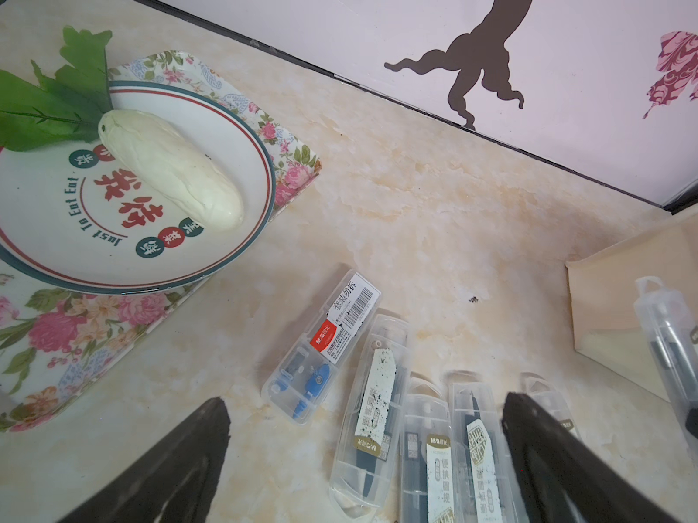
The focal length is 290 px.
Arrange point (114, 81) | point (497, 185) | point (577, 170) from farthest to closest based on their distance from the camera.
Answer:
point (577, 170) → point (497, 185) → point (114, 81)

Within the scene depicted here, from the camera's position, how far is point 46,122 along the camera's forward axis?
23.5cm

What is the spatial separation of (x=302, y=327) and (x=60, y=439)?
15.7cm

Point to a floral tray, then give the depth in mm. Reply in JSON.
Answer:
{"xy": [53, 326], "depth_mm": 204}

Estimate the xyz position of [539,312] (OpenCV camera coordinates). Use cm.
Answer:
(23.4, 5.8, 35.0)

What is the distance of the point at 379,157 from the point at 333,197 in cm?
9.8

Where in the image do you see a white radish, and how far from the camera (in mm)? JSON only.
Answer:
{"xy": [167, 167], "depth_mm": 221}

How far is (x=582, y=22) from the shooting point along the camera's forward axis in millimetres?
387

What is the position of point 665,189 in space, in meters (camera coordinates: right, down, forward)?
(0.710, -0.151, 0.615)

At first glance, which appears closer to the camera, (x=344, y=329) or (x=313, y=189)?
(x=344, y=329)

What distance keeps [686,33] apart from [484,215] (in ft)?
1.289

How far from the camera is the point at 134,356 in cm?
21.3

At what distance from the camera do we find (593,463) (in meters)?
0.064

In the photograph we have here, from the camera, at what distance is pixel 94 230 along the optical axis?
22.9cm

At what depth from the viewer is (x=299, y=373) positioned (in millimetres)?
228

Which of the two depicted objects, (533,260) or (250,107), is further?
(533,260)

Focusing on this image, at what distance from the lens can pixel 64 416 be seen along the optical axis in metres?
0.190

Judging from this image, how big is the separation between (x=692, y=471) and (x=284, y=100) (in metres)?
0.627

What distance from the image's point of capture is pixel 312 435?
227mm
